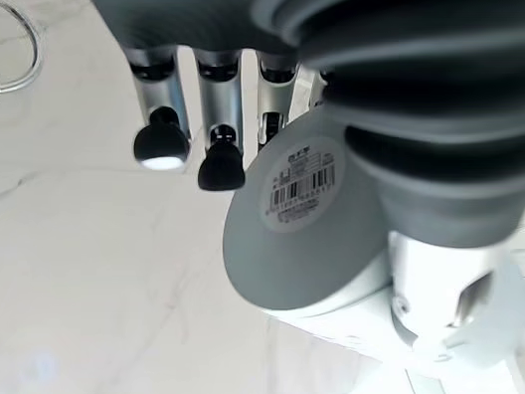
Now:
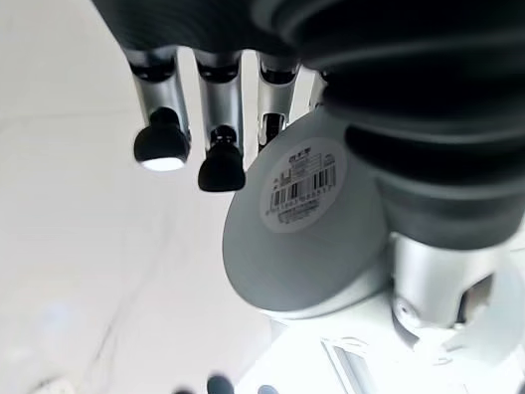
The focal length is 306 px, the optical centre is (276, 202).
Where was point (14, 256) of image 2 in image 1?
[15, 303]
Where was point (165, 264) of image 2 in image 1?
[169, 336]
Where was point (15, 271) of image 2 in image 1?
[11, 320]
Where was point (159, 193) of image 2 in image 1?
[180, 256]
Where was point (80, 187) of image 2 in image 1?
[103, 239]
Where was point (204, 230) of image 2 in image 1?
[218, 303]
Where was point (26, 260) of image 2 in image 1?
[25, 309]
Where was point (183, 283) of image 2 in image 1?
[183, 362]
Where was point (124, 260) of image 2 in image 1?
[126, 325]
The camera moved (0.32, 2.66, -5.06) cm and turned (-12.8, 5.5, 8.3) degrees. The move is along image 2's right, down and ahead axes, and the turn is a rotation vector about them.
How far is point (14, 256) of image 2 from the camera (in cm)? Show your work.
Match in image 1: (15, 303)
Lens distortion: small
Corrected for the turn = (15, 303) rotated by (12.8, -5.5, -8.3) degrees = (-8, 276)
Disparity in x = -8 - 14 = -22 px
Pixels from centre = -8 - 276 = -284 px
Depth = (focal length · move right - pixels from centre · move ahead) / disparity = (306 · 0.32 - (-284) · (-5.06)) / (-22) = (97.92 - 1437.04) / (-22) = -1339.12 / (-22) = 60.9 cm
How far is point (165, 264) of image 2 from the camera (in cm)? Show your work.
Match in image 1: (169, 336)
Lens distortion: small
Corrected for the turn = (169, 336) rotated by (12.8, -5.5, -8.3) degrees = (159, 279)
Disparity in y = 279 - 264 = 15 px
Pixels from centre = 279 - 202 = 77 px
Depth = (focal length · move down - pixels from centre · move ahead) / disparity = (306 · 2.66 - 77 · (-5.06)) / 15 = (813.96 - (-389.62)) / 15 = 1203.58 / 15 = 80.2 cm
